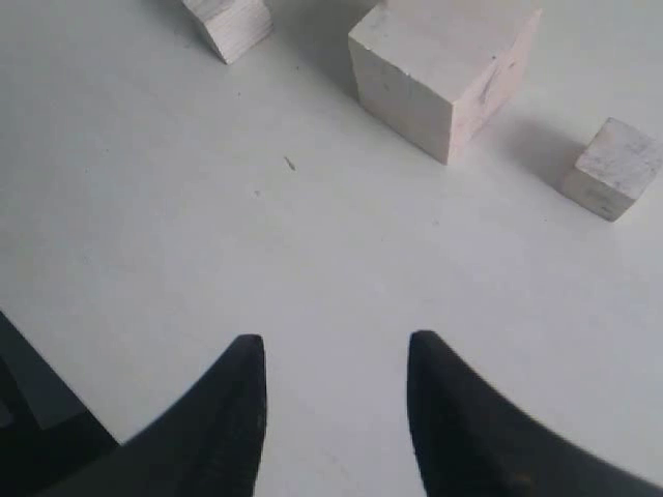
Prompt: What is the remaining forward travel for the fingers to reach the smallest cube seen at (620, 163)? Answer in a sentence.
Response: The along-axis distance from the fingertips to the smallest cube seen at (620, 163) works out to 186mm.

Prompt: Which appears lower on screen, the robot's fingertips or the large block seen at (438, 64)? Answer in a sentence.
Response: The robot's fingertips are lower in the photo.

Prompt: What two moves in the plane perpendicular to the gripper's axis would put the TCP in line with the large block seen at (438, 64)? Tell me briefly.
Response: Move 63mm right and 59mm up.

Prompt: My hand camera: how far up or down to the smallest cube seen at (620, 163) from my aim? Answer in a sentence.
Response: In the tool frame, the up-or-down offset from the tool line to the smallest cube seen at (620, 163) is 6mm up.

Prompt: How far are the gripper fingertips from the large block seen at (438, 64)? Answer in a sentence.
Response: The gap from the gripper tips to the large block seen at (438, 64) is around 221mm.

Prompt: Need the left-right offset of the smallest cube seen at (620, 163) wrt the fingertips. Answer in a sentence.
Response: The lateral offset of the smallest cube seen at (620, 163) from the gripper fingertips is 166mm right.

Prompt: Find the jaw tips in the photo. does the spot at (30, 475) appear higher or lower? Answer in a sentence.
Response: The spot at (30, 475) is lower in the photo.

